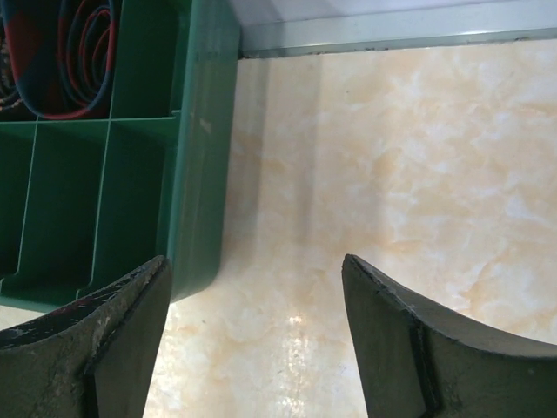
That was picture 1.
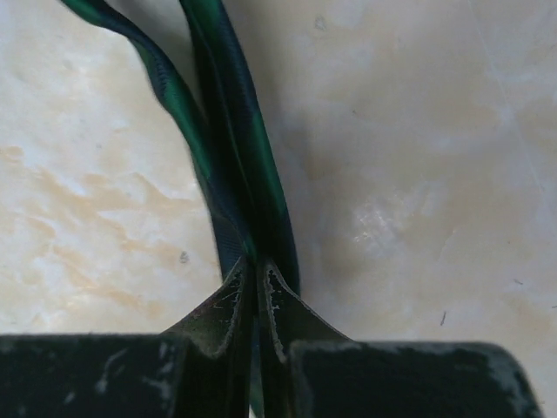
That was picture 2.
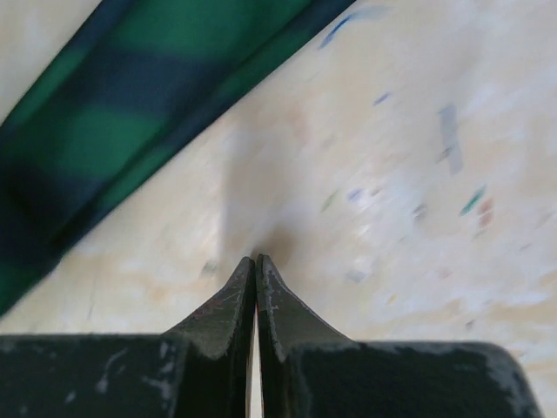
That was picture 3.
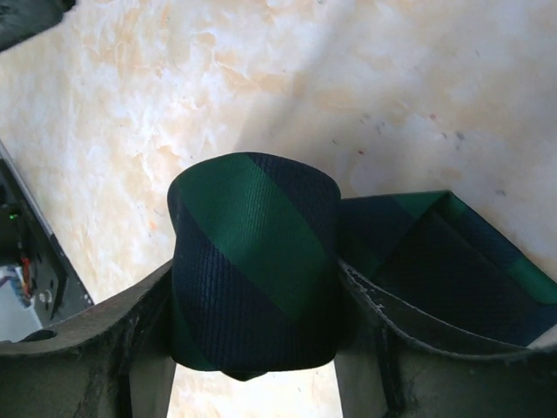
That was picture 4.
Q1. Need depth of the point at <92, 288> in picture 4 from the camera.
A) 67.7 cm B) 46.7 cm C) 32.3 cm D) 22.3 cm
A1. C)

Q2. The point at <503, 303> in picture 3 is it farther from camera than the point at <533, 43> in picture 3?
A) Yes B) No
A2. A)

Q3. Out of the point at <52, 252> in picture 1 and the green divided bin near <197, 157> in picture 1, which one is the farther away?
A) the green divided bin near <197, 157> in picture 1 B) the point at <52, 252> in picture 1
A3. B)

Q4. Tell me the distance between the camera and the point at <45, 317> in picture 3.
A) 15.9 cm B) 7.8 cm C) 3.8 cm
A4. A)

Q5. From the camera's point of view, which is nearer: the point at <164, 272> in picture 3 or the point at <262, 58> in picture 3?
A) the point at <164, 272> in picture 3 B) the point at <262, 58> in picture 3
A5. B)

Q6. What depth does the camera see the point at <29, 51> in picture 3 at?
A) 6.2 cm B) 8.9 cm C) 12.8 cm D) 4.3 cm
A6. C)

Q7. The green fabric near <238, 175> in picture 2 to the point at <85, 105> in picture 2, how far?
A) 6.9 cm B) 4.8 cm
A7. A)

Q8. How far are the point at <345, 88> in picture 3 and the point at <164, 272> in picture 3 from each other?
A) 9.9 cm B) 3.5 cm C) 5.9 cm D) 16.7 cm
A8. A)

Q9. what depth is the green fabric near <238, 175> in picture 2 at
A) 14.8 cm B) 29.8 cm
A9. A)

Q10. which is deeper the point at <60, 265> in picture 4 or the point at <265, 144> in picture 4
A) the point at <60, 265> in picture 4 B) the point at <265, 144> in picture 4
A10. A)

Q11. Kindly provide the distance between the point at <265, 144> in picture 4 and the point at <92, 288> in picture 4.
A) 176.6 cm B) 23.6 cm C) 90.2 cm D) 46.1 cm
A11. B)

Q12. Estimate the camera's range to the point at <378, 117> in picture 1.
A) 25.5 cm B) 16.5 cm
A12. A)

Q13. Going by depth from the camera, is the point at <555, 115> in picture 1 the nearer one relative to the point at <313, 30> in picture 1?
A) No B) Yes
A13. B)

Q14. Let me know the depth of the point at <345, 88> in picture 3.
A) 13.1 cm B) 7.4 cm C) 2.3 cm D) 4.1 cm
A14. A)

